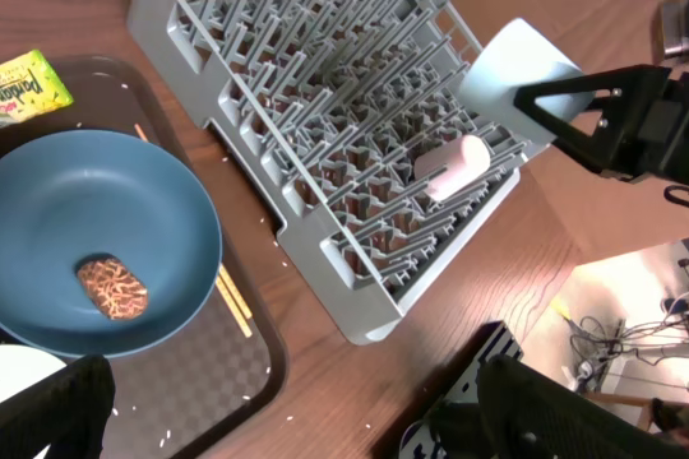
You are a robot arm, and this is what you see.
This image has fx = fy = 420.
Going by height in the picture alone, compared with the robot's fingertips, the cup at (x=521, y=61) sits higher.
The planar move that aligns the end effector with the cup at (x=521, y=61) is 171 mm right and 49 mm up.
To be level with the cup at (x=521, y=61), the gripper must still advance 271 mm.
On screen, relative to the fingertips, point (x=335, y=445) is lower.
